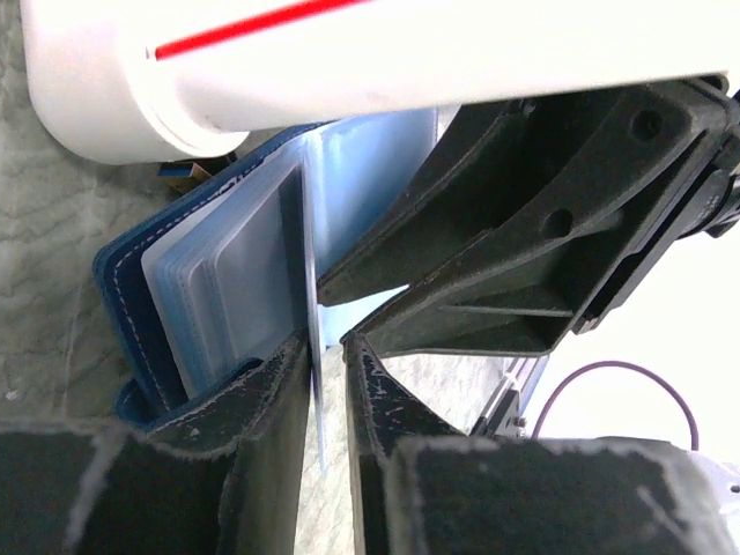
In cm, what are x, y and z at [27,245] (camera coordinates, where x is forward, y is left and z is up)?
(11.4, 8.1, 0.8)

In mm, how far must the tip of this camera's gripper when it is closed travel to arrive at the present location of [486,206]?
76

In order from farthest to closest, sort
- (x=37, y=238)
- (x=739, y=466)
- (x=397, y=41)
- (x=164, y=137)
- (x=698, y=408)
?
(x=698, y=408)
(x=739, y=466)
(x=37, y=238)
(x=164, y=137)
(x=397, y=41)

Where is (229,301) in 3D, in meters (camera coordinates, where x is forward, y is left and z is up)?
(0.131, 0.037, -0.006)

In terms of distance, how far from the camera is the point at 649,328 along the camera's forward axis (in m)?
0.621

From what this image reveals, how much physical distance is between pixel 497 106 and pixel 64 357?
0.149 meters

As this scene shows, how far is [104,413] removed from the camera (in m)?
0.134

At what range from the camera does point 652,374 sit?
0.634 meters

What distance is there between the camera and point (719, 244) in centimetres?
55.4

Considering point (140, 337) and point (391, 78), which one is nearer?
point (391, 78)

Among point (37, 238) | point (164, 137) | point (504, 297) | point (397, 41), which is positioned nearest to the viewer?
point (397, 41)

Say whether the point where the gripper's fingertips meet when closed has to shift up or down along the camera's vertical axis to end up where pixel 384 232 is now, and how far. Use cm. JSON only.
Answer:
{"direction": "up", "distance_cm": 3.4}

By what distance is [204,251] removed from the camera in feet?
0.396

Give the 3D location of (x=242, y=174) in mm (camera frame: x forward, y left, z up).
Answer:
(141, 36, 29)

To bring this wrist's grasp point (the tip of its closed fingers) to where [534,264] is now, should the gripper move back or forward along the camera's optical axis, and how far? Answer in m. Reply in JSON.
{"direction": "forward", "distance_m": 0.019}

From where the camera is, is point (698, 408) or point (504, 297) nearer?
point (504, 297)

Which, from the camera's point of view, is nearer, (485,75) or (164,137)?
(485,75)

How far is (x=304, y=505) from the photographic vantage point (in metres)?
0.220

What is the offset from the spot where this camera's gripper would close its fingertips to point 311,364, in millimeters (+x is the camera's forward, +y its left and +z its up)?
(-9, 4, -6)

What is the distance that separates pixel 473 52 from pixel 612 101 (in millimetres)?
97

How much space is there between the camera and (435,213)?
174mm

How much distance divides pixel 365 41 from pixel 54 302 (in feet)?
0.335

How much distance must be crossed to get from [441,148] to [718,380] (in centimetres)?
59.5

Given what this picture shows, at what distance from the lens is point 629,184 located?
0.133m

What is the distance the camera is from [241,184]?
0.140 metres

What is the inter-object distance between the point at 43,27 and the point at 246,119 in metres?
0.048

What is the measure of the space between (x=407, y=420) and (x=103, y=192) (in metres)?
0.102
